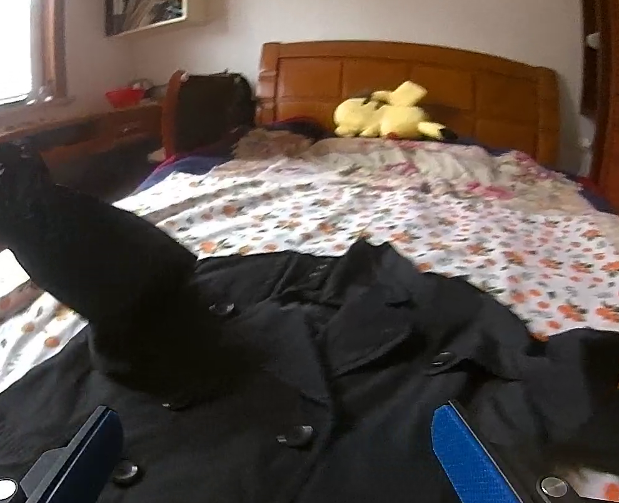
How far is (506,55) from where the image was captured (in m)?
1.567

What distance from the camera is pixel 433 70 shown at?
1642 millimetres

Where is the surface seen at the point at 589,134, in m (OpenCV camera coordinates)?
(1.464, -0.656, 1.552)

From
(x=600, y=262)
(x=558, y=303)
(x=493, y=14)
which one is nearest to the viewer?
(x=558, y=303)

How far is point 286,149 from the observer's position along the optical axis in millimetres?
1545

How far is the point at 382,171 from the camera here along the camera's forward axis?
1250 millimetres

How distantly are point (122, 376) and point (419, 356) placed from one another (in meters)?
0.284

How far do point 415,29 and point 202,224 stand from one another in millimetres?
1615

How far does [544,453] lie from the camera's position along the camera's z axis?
21.9 centimetres

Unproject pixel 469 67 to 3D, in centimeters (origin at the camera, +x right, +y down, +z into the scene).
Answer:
(77.8, -90.1, 159.7)

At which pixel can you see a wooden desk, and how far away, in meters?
(79, 130), 1.355 meters

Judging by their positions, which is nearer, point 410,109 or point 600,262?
point 600,262

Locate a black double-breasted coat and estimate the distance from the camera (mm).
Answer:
(342, 436), 261 mm

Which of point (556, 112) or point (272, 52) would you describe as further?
point (272, 52)

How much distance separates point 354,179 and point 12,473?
107.9cm

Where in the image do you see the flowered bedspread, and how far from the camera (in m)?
[404, 211], 0.821 m

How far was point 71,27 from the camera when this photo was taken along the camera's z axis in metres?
1.540

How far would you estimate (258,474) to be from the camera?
0.734 feet

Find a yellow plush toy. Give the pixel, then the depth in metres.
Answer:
[386,117], 1.574 metres

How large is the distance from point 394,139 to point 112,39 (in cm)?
175.2

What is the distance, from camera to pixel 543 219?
32.79 inches

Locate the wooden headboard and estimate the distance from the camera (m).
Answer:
(467, 80), 1.607 m
